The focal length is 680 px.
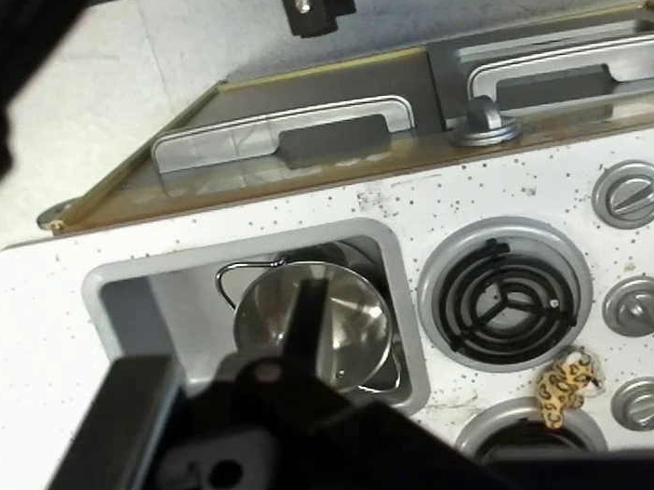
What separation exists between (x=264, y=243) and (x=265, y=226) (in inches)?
0.56

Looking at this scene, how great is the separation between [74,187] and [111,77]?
20.0 cm

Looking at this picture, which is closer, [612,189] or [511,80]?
[612,189]

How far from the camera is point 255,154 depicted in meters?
0.615

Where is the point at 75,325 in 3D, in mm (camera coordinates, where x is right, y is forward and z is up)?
(-197, 572, -64)

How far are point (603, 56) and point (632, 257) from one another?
0.179 m

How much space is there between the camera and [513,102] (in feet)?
1.780

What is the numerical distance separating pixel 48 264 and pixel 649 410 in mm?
484

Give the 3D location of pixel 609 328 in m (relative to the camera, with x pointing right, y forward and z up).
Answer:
(0.217, 0.505, -0.064)

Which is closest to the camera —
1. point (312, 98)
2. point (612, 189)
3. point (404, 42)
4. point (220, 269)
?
point (612, 189)

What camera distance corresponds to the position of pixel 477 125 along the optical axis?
0.496m

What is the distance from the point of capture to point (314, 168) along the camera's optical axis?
54.2 centimetres

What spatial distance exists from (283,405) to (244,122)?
0.520 meters

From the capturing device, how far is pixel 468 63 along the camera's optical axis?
744 millimetres

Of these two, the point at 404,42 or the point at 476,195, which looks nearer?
the point at 476,195

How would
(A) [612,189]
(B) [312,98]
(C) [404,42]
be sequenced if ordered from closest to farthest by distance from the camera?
1. (A) [612,189]
2. (B) [312,98]
3. (C) [404,42]

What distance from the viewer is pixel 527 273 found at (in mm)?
482

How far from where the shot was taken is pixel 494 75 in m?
0.554

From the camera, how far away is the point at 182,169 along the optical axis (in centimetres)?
63.0

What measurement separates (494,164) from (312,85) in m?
0.425

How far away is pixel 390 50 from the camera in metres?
0.933

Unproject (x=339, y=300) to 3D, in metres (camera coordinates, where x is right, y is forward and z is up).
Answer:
(0.010, 0.541, -0.044)

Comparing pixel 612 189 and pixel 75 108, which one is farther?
pixel 75 108
